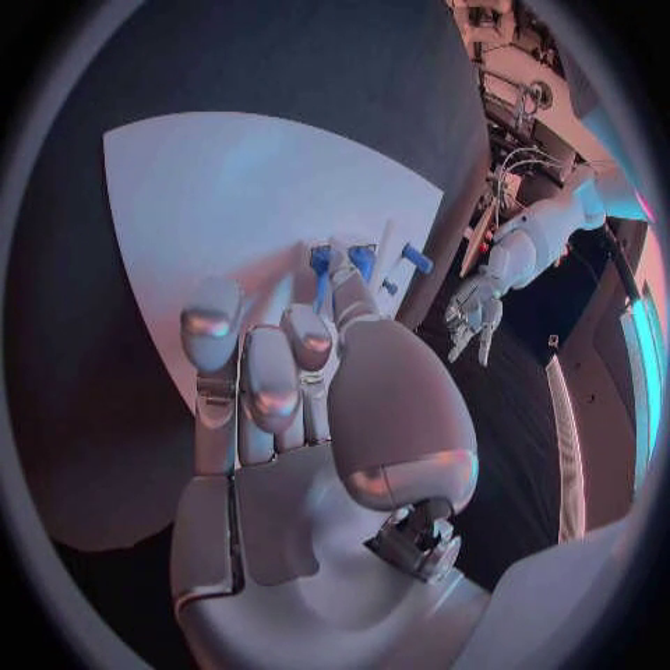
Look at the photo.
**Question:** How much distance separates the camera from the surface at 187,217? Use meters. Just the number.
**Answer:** 0.073

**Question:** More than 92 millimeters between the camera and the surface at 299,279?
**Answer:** Yes

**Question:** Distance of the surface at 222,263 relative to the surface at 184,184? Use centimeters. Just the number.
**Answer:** 4.4

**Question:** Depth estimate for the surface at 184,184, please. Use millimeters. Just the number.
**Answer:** 64

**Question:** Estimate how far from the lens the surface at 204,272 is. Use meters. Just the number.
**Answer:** 0.095

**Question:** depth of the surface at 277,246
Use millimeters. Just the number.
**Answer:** 123

